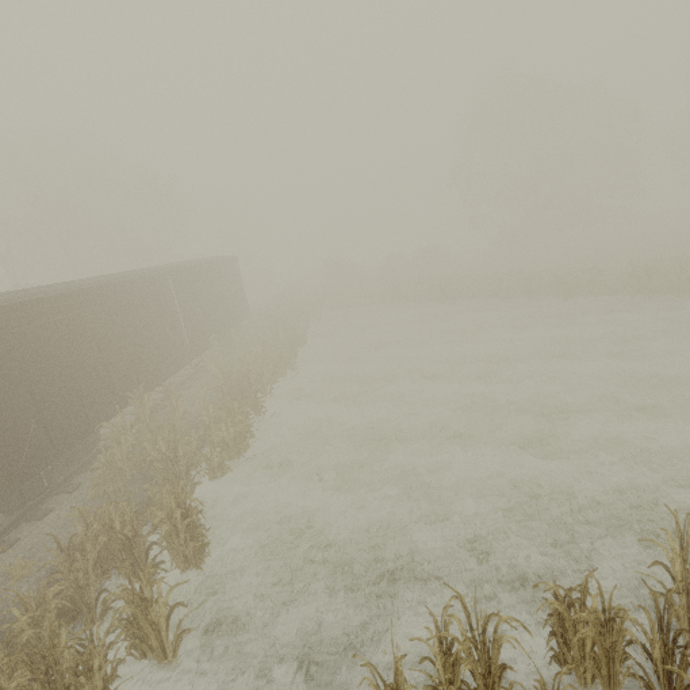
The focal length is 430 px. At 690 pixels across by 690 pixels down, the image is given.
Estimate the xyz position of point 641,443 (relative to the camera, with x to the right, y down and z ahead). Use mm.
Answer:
(7536, 2488, 10453)

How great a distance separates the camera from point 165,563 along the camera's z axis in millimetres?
9609

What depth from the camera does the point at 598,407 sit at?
12.6m

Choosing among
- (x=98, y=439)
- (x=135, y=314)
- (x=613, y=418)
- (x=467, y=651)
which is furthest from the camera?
(x=135, y=314)

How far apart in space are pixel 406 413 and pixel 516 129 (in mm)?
34657

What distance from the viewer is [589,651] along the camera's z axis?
506 centimetres

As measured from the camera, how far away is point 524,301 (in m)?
26.3

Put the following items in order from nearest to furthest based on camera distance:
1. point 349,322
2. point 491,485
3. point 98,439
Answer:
point 491,485, point 98,439, point 349,322

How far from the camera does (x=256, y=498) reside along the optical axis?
11.4m

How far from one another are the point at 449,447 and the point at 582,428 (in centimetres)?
374

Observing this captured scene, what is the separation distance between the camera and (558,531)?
26.6 feet

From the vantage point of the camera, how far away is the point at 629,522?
7911mm

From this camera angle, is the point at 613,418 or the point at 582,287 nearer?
the point at 613,418

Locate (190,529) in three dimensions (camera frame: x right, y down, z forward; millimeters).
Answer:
(-3019, 3645, 8789)

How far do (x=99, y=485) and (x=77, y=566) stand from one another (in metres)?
3.94

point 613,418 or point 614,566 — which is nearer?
point 614,566

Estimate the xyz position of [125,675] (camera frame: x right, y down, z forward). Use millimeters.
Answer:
(-3421, 5198, 7080)

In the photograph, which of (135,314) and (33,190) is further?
(33,190)

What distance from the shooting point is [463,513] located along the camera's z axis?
922 centimetres
